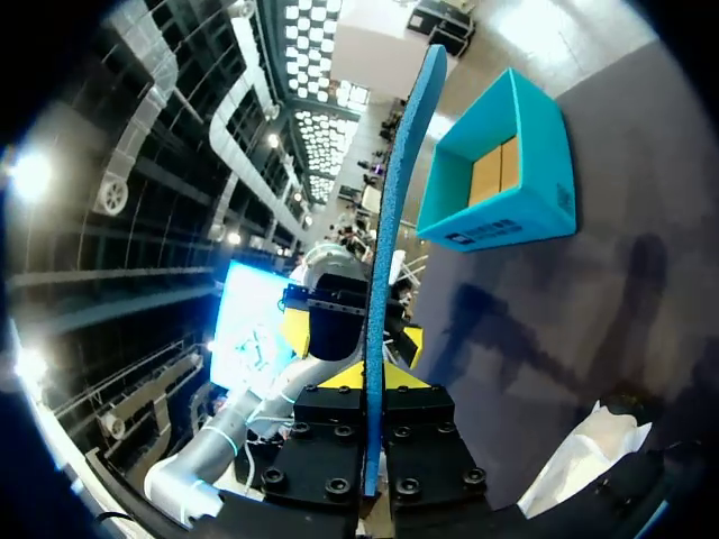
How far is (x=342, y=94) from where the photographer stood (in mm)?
5324

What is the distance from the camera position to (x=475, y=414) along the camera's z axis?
365 millimetres

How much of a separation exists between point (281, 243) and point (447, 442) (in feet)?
26.867

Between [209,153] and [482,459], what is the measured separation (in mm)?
6268

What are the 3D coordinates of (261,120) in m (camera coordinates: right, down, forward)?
(-3.342, -4.553, 5.230)

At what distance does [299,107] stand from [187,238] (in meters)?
5.226

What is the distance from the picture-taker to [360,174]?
6956 millimetres

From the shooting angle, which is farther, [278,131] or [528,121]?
[278,131]

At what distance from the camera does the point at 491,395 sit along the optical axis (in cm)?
34.8

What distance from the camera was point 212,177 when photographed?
14.573 ft

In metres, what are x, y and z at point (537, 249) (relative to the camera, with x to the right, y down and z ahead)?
(0.285, -0.046, 0.344)

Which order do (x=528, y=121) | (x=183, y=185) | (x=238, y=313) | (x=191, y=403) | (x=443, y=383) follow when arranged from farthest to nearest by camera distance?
1. (x=191, y=403)
2. (x=183, y=185)
3. (x=238, y=313)
4. (x=443, y=383)
5. (x=528, y=121)

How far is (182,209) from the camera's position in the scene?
3778mm

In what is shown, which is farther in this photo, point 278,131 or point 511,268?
point 278,131

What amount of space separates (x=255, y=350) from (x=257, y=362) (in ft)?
0.301

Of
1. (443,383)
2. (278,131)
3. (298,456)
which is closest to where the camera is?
(298,456)

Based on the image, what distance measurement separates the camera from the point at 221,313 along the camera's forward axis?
1467 millimetres

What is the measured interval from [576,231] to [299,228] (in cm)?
807.6

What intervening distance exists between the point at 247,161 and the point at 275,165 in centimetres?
176.3

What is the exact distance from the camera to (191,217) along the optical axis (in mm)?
4169

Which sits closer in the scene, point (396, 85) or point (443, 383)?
point (443, 383)

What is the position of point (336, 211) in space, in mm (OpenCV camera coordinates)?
(-1237, -2051, 7258)

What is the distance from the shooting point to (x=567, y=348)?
0.235 m
